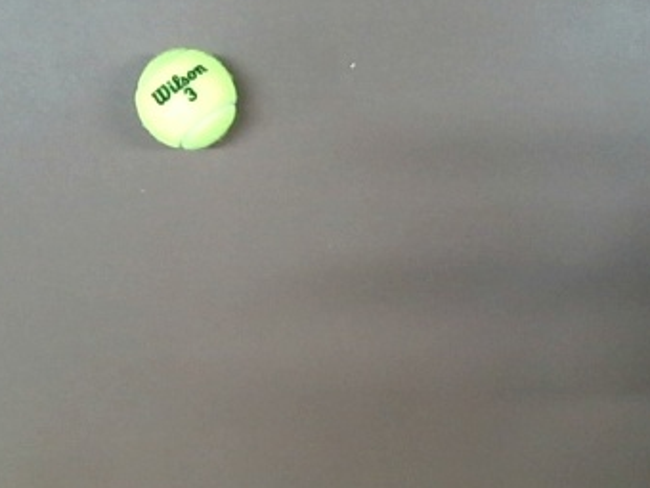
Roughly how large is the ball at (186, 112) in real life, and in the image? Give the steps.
Physical size: about 6.6 cm
Endpoints: (186, 48), (186, 148)
Apparent size = 148 - 48 = 100 px
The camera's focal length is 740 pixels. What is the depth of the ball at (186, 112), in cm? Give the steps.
Distance = focal length * physical size / apparent size = 740 * 6.6 / 100 = 48.8 cm
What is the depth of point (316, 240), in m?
0.582
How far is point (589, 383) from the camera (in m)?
0.628
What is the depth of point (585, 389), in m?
0.629
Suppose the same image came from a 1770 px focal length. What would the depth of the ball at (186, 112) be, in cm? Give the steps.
Distance = focal length * physical size / apparent size = 1770 * 6.6 / 100 = 116.8 cm
